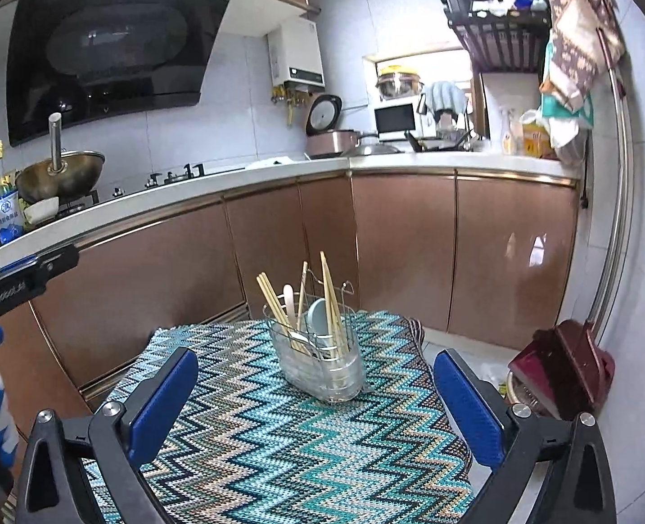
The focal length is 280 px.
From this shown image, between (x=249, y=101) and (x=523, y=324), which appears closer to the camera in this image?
(x=523, y=324)

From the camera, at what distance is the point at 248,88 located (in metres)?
1.26

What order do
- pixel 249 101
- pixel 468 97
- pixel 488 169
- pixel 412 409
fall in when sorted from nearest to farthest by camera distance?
pixel 412 409
pixel 488 169
pixel 468 97
pixel 249 101

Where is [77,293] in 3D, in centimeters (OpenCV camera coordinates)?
(-53.4, 6.5, 42.7)

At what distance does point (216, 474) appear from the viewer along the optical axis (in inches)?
10.04

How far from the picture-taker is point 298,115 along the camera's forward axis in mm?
1544

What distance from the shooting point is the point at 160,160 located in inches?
39.58

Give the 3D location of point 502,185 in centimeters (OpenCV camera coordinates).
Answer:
(58.8, -25.3, 74.8)

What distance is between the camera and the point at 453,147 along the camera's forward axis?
113.9cm

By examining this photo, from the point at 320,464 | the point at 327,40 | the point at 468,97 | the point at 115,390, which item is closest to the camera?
the point at 320,464

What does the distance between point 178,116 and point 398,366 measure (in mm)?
1290

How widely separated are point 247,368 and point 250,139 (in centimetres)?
125.1

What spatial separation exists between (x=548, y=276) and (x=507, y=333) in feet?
0.93

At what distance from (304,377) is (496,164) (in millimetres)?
839

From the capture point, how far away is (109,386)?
1.584ft

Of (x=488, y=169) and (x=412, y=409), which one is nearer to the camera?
(x=412, y=409)

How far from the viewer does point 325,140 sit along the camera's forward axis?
56.70 inches

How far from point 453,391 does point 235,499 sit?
30.2cm

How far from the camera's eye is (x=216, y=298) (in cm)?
72.9

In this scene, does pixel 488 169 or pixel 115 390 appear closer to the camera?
pixel 115 390

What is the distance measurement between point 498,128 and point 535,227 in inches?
26.71

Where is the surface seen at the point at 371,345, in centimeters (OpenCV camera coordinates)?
(8.9, 15.2, 48.6)

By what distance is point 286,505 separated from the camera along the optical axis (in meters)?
0.22
